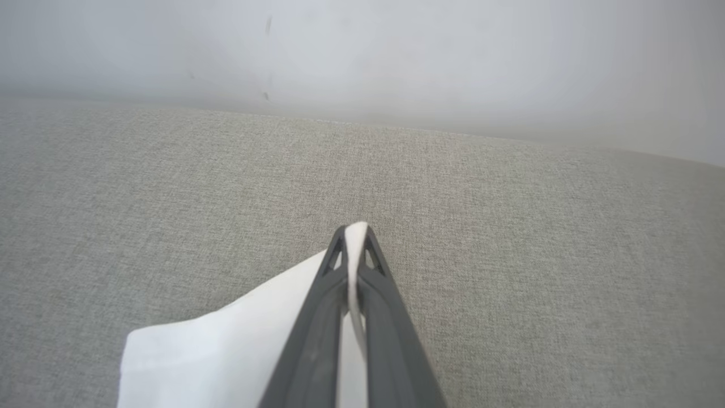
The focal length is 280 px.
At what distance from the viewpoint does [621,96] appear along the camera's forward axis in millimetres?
289

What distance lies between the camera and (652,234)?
13.8cm

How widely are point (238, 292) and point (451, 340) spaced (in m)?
0.098

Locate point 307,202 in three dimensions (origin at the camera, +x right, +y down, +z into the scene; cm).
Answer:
(-3.0, -1.3, 15.2)

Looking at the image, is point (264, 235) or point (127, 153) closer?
point (264, 235)

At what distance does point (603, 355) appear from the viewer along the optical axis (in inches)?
4.41

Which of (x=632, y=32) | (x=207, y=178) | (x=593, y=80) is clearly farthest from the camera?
(x=593, y=80)

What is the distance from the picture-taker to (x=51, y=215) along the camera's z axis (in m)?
0.153

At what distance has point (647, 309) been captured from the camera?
4.74 inches

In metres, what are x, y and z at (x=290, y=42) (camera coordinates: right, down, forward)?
(-0.077, -0.192, 0.291)

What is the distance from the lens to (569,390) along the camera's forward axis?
0.350 feet

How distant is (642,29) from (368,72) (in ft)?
0.840

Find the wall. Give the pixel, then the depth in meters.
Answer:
[363,46], 0.284 meters

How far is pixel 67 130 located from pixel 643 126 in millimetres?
570

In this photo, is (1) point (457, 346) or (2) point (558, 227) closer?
(1) point (457, 346)

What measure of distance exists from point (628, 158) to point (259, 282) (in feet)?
0.742

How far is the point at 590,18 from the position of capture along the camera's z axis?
23.4 centimetres

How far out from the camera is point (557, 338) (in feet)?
0.380
